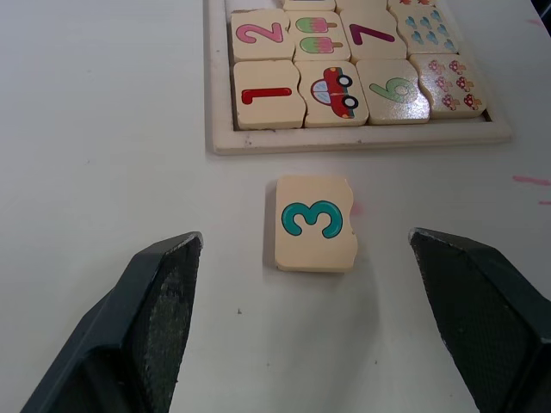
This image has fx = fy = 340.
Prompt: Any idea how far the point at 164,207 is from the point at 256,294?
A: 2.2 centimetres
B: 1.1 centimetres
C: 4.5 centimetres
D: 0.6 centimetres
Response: C: 4.5 centimetres

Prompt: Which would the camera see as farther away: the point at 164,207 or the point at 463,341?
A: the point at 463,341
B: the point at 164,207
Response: B: the point at 164,207

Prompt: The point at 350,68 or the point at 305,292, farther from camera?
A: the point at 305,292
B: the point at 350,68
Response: B: the point at 350,68

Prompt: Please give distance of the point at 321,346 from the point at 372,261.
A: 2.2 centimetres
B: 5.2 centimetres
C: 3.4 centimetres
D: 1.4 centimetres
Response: C: 3.4 centimetres

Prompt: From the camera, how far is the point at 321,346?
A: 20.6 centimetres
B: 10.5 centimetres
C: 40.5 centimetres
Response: B: 10.5 centimetres

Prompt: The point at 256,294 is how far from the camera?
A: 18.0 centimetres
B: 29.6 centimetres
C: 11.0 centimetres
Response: C: 11.0 centimetres

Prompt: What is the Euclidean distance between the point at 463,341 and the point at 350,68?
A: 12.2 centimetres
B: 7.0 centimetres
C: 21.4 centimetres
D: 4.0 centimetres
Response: A: 12.2 centimetres

